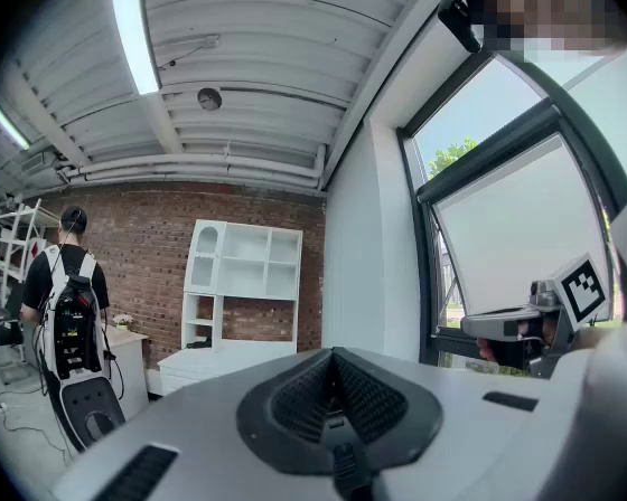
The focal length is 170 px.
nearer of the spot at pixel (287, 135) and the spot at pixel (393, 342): The spot at pixel (393, 342)
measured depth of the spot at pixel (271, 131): 1.56 meters
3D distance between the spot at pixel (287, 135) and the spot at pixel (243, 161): 0.55 meters
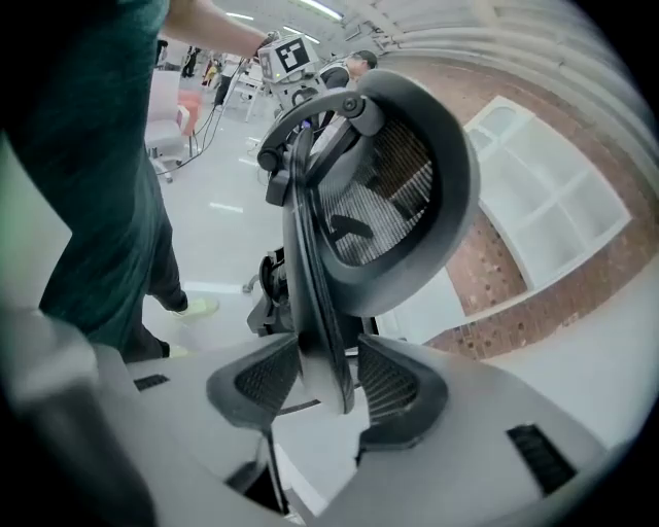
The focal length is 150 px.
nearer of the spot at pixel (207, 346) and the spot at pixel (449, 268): The spot at pixel (207, 346)
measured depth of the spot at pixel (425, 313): 0.68 meters
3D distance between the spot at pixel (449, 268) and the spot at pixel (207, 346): 1.72 meters
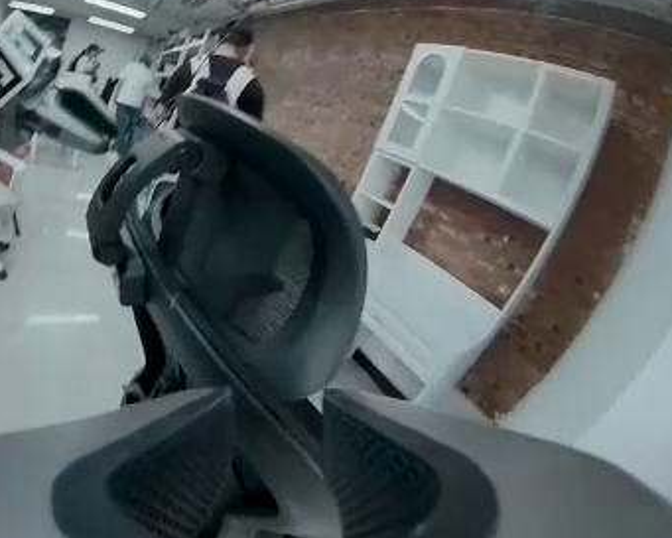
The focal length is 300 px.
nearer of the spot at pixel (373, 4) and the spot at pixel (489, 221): The spot at pixel (489, 221)
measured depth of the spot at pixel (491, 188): 1.23 meters
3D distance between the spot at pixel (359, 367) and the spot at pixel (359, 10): 2.78 meters
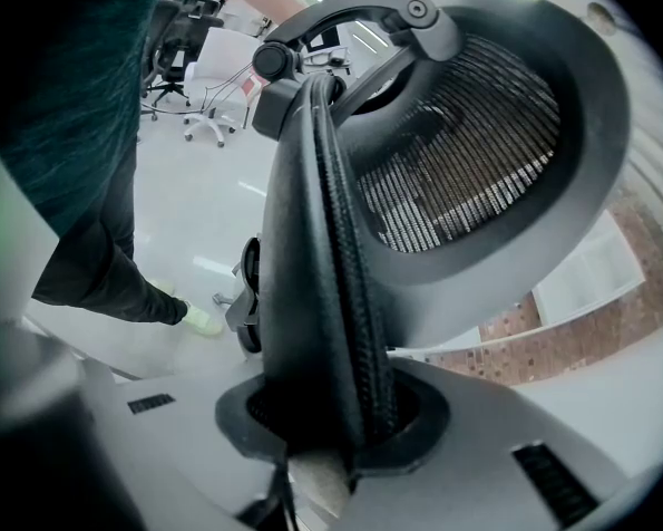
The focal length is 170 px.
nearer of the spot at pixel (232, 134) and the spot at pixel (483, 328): The spot at pixel (483, 328)
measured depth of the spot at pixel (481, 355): 0.84 meters
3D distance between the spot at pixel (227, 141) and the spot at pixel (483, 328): 2.68 meters
